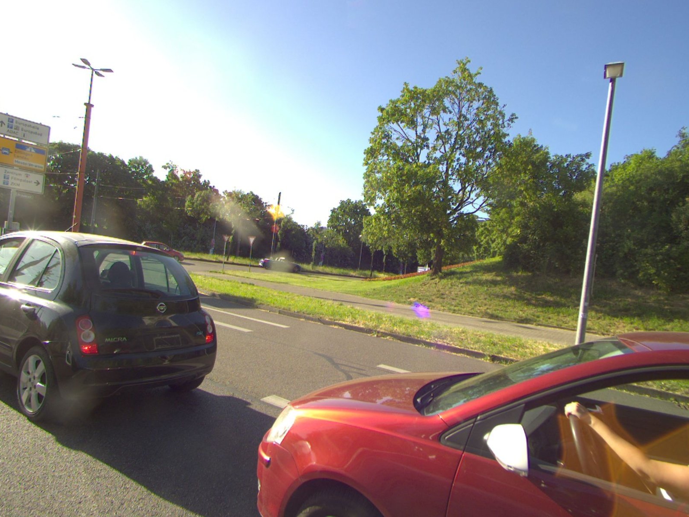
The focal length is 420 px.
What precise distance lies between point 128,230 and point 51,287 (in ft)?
236

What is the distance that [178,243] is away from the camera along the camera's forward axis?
70800 mm

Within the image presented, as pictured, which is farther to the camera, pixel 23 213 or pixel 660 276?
pixel 23 213

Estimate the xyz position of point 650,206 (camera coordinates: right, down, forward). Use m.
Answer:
(14.13, -2.32, 20.24)

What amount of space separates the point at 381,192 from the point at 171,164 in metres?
62.1

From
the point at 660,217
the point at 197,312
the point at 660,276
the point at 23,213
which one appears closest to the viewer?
the point at 197,312

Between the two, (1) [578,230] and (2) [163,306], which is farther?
(1) [578,230]

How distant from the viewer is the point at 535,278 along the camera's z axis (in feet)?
67.8

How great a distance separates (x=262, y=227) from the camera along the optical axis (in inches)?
2976

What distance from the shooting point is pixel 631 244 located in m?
18.3

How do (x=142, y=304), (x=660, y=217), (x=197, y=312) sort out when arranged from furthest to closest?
1. (x=660, y=217)
2. (x=197, y=312)
3. (x=142, y=304)

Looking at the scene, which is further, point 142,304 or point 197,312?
point 197,312

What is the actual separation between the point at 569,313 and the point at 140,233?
220 feet

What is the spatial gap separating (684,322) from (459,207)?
1186cm

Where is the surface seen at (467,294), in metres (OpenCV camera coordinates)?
(5.83, 1.64, 20.27)

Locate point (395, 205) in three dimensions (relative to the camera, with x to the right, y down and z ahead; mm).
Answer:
(2548, -2528, 21484)

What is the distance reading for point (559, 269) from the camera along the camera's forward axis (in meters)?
20.5

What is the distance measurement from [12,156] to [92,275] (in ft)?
70.5

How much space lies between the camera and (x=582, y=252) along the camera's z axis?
1929cm

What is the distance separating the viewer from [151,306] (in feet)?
12.2

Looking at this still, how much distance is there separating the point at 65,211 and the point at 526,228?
64310 mm

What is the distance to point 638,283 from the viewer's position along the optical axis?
1802 cm

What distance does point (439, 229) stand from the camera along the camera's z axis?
2149 cm
